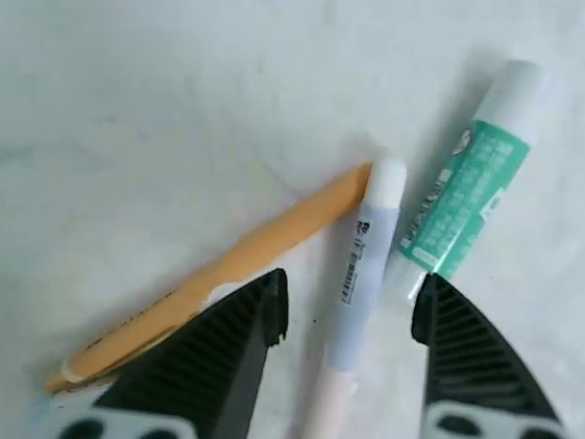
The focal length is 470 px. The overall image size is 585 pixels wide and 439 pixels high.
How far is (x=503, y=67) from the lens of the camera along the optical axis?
155 millimetres

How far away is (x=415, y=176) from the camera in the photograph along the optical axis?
16.5cm

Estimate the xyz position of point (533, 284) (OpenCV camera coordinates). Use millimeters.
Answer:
(89, 24, 172)

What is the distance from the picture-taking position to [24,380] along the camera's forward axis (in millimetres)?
183

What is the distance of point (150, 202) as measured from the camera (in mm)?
169

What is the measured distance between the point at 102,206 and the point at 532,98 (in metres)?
0.15

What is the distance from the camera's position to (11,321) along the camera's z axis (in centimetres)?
17.9

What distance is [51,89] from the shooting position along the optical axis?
6.37 inches

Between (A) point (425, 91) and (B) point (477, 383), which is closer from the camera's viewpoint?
(B) point (477, 383)

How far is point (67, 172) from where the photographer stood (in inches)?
6.61

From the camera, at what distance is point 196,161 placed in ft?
0.54

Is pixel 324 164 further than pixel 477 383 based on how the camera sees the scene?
Yes

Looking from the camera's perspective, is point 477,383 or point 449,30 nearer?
point 477,383

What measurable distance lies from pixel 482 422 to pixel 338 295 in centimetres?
9.9

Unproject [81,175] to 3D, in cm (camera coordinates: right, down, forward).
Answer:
(-7.3, -1.5, 16.8)

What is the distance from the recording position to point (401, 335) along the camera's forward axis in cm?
17.9

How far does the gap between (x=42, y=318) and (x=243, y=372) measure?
0.11 meters

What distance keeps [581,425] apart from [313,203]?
0.462 ft

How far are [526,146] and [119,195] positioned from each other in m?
0.14

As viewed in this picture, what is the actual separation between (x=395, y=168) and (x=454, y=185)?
2.2 centimetres

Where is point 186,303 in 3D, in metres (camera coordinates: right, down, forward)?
(-0.037, 0.030, 0.169)
